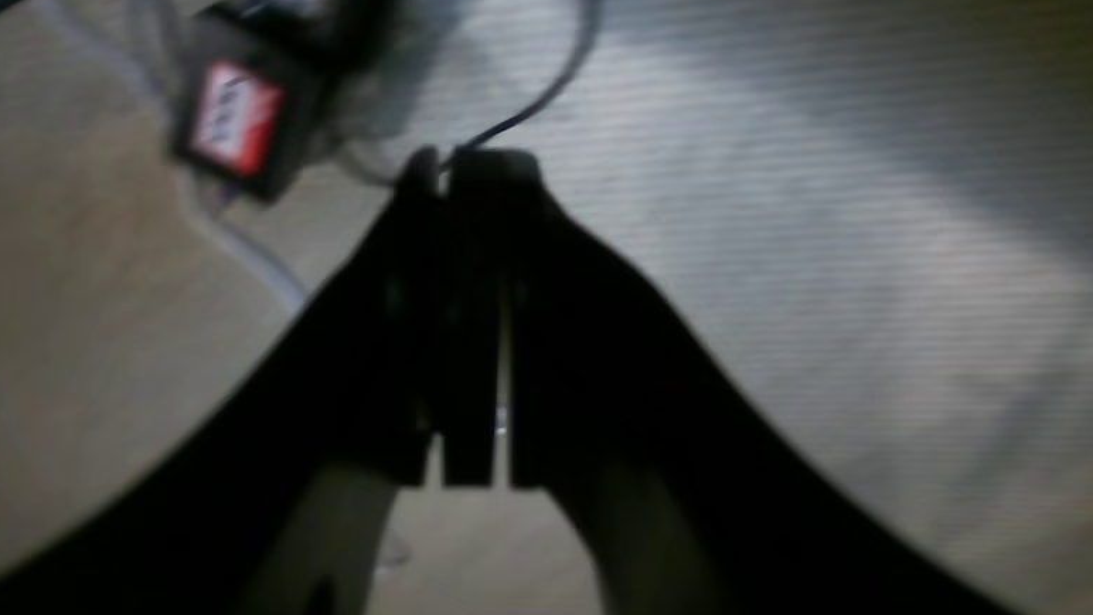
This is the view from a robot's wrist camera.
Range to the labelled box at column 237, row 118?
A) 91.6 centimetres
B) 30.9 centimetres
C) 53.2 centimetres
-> C) 53.2 centimetres
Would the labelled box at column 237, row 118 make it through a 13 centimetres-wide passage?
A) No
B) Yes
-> B) Yes
